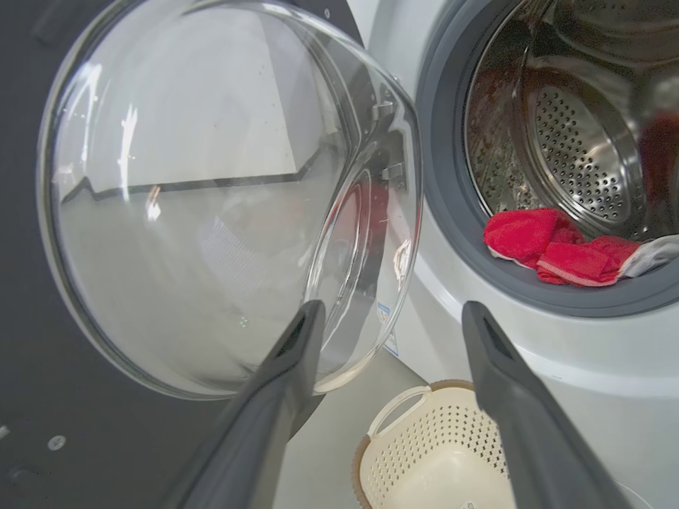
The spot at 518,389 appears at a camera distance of 6.8cm.
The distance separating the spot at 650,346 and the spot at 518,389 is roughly 33.2cm.
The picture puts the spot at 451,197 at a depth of 45.4cm.
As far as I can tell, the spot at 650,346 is 28.0cm from the camera.
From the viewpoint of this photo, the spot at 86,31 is 16.7cm away.
